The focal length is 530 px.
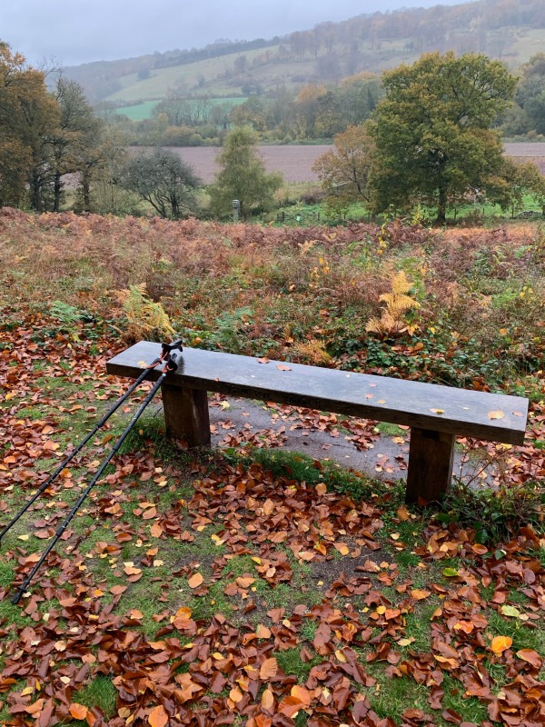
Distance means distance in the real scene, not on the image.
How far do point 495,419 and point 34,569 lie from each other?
2.66 meters

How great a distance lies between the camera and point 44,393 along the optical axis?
5203mm

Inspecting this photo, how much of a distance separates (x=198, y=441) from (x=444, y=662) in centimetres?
233

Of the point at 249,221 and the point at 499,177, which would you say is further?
the point at 249,221

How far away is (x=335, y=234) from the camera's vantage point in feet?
33.4

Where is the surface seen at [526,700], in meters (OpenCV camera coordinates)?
(1.05, 1.39, 2.19)

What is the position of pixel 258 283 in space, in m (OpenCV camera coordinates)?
(-0.21, -1.19, 7.91)

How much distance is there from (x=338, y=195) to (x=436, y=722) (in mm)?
28835

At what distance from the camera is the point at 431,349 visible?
18.3 feet

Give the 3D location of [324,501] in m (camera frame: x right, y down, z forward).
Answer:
(0.35, 0.92, 3.56)

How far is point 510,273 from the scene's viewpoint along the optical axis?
751 cm

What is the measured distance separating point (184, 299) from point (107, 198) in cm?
2185

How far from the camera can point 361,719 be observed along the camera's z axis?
215cm

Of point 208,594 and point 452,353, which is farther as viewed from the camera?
point 452,353

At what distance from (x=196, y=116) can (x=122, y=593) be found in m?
73.7

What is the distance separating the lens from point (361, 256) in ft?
26.8

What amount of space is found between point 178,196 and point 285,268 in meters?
24.3

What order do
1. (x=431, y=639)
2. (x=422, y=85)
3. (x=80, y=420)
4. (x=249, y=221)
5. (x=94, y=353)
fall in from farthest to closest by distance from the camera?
(x=249, y=221) → (x=422, y=85) → (x=94, y=353) → (x=80, y=420) → (x=431, y=639)

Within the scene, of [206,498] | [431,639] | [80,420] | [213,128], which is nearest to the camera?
[431,639]

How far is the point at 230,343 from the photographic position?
600 centimetres

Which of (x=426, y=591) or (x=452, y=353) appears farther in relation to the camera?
(x=452, y=353)

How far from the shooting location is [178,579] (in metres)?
2.96

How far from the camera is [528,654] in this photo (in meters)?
2.39
